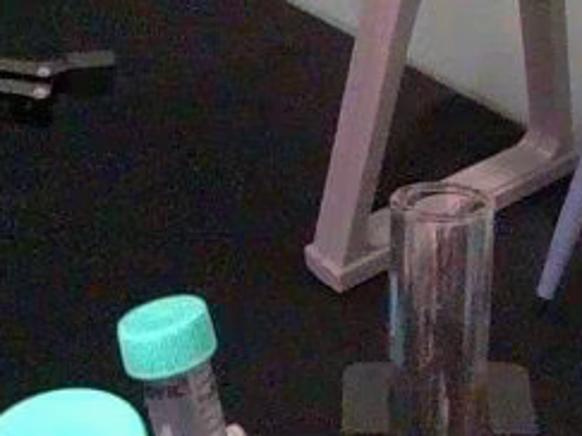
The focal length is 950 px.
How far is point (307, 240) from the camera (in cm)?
44.6
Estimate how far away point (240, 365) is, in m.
0.374
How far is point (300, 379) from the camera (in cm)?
36.8
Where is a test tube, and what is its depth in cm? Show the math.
Position in the image: (441, 223)
Edges: (394, 382), (485, 384)
Size in pixels = √((485 − 394)² + (384 − 382)²) = 91 px
Physical size ≈ 1.4 cm
Depth = focal length × physical size / size in pixels = 950 × 1.4 / 91 = 14.6 cm
